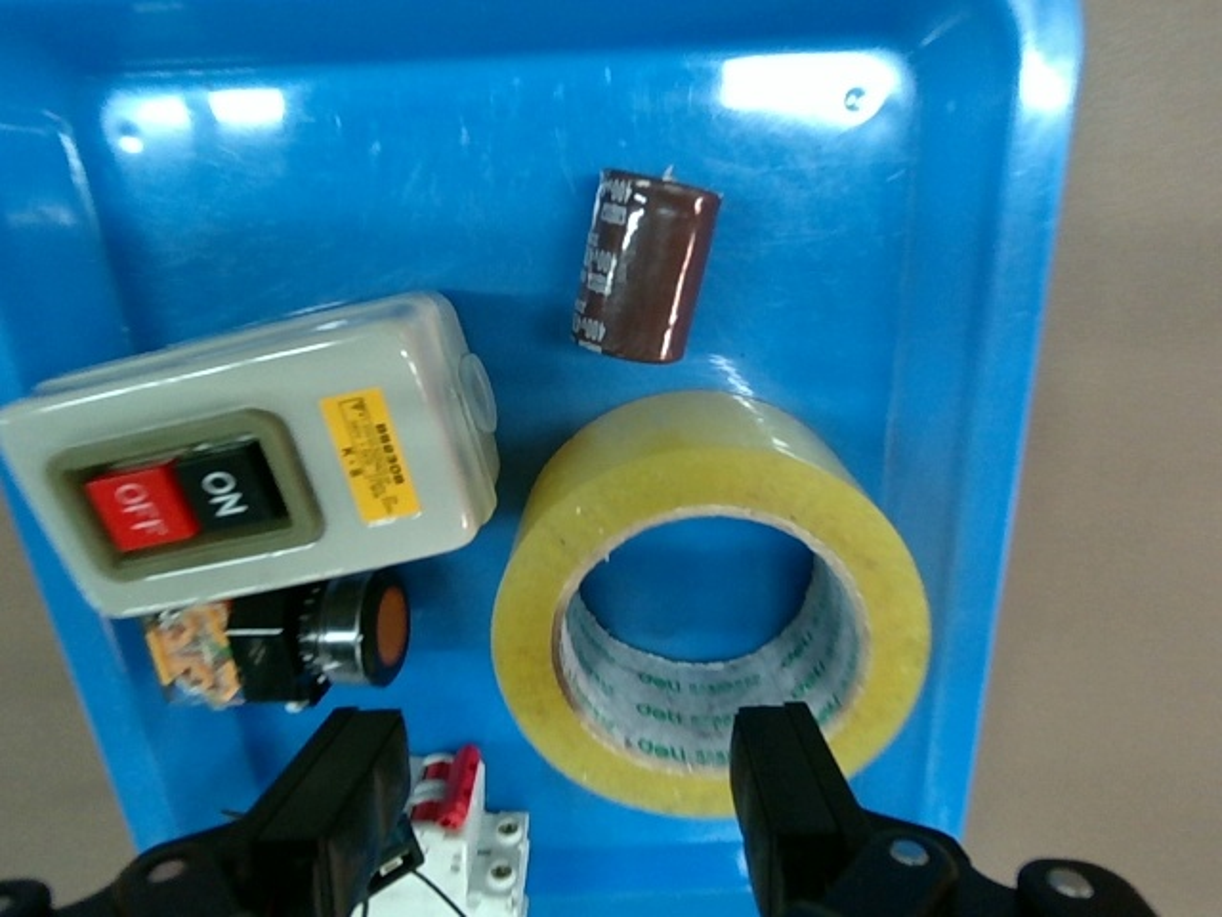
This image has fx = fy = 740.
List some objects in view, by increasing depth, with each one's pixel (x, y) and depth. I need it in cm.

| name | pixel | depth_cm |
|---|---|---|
| black push button switch | [224, 486] | 15.6 |
| white circuit breaker | [327, 444] | 15.7 |
| brown cylindrical capacitor | [650, 239] | 17.1 |
| blue plastic tray | [888, 172] | 19.0 |
| yellow tape roll | [634, 728] | 20.5 |
| white circuit breaker | [476, 860] | 24.5 |

